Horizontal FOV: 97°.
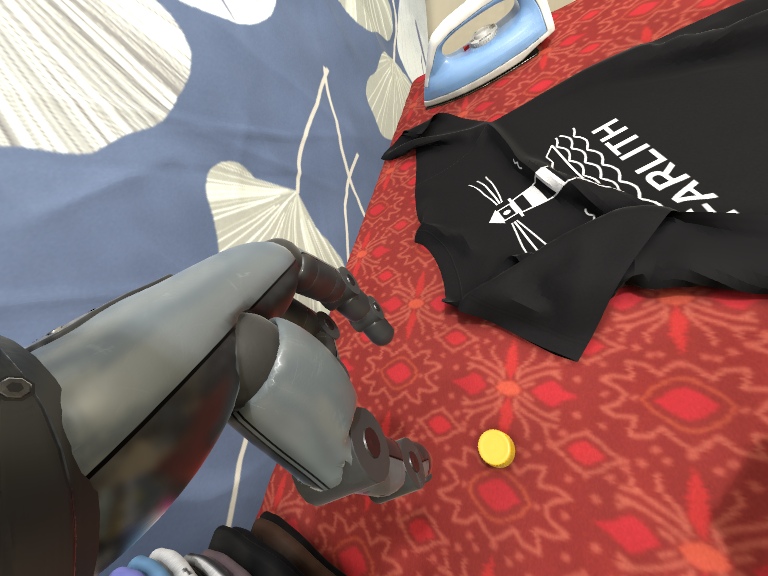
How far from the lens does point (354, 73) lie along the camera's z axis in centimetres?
71.9

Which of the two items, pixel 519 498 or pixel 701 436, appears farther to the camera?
pixel 519 498

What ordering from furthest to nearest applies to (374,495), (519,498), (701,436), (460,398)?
(460,398), (519,498), (701,436), (374,495)

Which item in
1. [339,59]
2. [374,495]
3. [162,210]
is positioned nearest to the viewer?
[374,495]

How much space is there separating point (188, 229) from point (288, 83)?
1.017ft

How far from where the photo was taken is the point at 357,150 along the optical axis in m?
0.706

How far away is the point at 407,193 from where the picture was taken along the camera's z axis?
59.7 cm

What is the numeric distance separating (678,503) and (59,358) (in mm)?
349

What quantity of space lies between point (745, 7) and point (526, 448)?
0.569 meters

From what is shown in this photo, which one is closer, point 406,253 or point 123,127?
point 123,127

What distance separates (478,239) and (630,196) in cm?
16.6

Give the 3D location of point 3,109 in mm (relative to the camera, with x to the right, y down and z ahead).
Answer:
(-350, -164, 312)

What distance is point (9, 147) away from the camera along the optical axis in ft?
1.025

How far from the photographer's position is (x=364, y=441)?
0.101 m

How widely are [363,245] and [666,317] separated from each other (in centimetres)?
42.2

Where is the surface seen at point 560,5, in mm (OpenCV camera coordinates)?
(411, -658, 790)

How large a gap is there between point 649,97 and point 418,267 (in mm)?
350

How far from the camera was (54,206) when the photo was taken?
33.1 cm

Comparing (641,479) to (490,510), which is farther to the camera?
(490,510)

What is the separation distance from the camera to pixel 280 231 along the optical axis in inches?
21.41

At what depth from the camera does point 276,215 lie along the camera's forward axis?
544 mm

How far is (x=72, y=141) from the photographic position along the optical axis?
1.144 ft

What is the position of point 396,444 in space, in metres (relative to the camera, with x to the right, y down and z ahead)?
(0.005, 0.058, 0.125)
